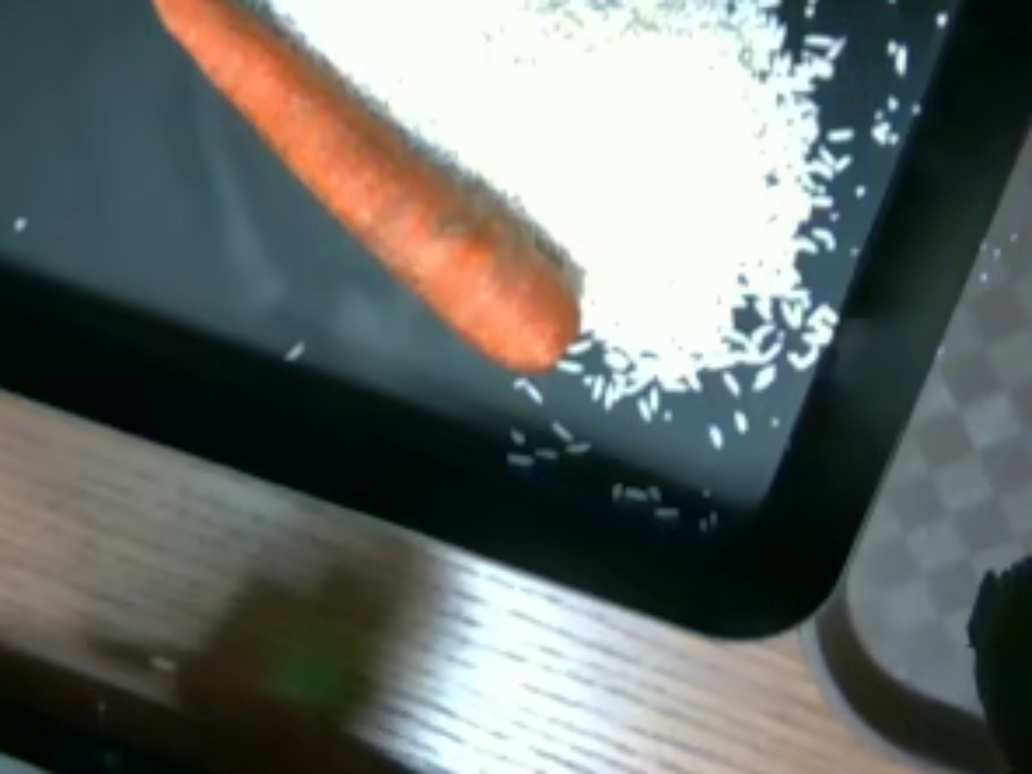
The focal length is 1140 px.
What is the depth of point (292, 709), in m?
0.32
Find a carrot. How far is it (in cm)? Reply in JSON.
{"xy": [460, 250], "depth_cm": 26.5}
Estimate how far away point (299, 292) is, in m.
0.30
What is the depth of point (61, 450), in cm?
31.1
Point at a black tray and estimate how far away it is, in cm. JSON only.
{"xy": [124, 306], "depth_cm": 30.2}
